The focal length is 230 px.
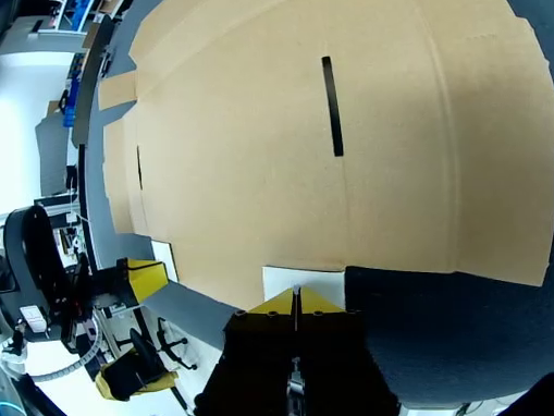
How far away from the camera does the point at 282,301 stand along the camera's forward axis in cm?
9.4

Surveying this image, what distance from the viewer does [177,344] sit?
75.28 inches

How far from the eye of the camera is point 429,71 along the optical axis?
0.204 feet

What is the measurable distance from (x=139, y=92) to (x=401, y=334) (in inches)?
12.36

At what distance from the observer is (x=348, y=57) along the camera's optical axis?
81mm

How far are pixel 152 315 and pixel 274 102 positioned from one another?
3130 mm

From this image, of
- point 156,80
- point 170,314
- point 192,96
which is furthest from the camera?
point 170,314

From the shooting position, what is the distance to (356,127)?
84mm

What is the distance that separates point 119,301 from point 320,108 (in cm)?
21.1

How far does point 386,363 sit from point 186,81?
0.22 metres

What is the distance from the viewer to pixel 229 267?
13.7 cm

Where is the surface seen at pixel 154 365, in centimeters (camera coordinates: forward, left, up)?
(162.7, 126.2, -152.7)

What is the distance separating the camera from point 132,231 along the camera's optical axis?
0.24 meters

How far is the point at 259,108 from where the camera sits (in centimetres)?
11.1

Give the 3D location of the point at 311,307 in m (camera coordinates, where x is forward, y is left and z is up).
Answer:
(0.085, -0.013, -0.040)

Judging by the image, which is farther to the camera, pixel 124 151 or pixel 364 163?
pixel 124 151

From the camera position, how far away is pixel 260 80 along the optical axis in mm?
110

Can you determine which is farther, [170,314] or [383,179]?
[170,314]

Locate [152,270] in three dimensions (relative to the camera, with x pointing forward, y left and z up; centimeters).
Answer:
(17.9, 11.2, -5.5)

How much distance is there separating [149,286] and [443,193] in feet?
0.72

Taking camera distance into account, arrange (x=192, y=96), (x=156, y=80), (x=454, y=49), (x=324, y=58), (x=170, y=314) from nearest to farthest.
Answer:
(x=454, y=49) < (x=324, y=58) < (x=192, y=96) < (x=156, y=80) < (x=170, y=314)

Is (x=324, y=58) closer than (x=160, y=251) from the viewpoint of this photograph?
Yes

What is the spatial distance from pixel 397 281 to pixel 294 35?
12.7 cm
